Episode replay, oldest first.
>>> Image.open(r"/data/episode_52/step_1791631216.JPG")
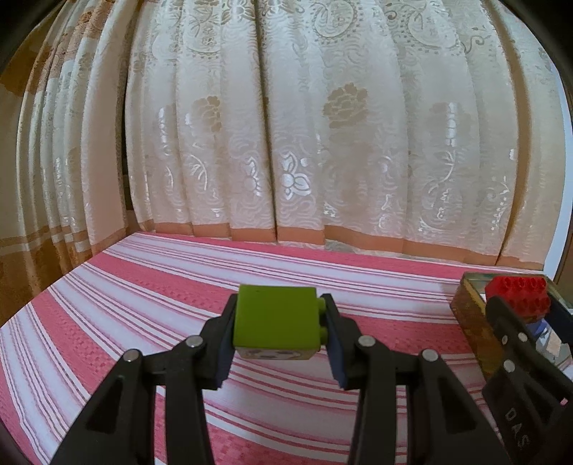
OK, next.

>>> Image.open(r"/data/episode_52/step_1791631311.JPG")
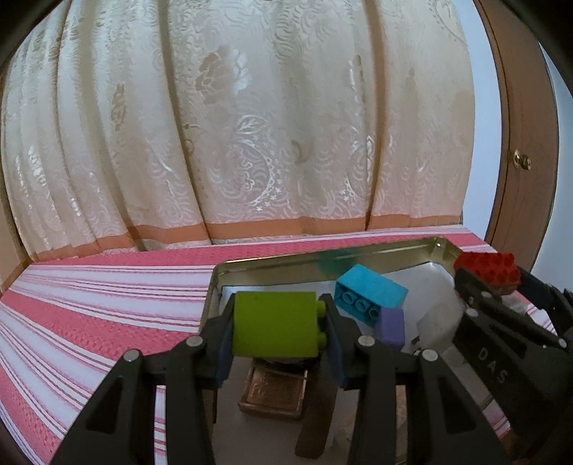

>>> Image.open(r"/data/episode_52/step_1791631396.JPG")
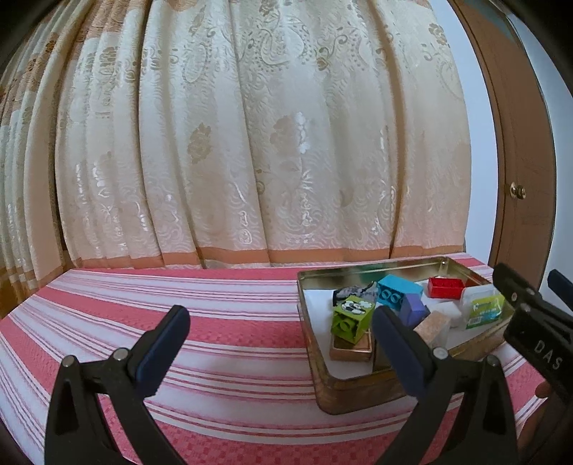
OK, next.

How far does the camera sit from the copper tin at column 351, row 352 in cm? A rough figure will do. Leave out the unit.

19

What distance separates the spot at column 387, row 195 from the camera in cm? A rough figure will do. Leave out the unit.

40

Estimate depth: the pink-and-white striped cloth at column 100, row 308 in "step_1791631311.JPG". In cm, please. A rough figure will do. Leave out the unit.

22

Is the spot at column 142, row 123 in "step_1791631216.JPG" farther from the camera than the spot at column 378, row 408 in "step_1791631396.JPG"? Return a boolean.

True

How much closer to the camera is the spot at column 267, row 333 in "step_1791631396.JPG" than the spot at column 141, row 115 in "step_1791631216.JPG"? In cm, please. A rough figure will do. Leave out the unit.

10

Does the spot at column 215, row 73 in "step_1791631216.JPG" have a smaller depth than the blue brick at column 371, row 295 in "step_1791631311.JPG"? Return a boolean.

False

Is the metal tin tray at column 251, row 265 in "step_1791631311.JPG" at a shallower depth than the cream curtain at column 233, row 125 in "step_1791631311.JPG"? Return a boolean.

True

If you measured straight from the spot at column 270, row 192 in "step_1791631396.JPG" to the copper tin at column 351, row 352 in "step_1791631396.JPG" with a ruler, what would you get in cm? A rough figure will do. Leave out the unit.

32

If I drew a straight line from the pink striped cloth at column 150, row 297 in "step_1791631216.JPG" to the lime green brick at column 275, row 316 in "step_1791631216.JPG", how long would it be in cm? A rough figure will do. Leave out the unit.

25

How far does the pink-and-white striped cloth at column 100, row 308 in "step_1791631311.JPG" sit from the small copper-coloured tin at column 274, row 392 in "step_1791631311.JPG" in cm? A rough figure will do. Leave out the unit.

26

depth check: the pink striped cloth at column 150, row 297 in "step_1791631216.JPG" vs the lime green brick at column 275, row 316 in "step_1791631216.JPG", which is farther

pink striped cloth

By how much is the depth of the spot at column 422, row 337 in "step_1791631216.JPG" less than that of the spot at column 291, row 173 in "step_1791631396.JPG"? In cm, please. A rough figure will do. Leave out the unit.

20

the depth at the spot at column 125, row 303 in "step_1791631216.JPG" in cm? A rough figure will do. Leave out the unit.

25

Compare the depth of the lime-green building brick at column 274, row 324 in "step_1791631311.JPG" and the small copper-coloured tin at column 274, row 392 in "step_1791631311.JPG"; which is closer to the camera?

lime-green building brick

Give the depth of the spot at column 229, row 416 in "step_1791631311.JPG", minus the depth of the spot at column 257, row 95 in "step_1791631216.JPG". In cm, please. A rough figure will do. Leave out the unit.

-18

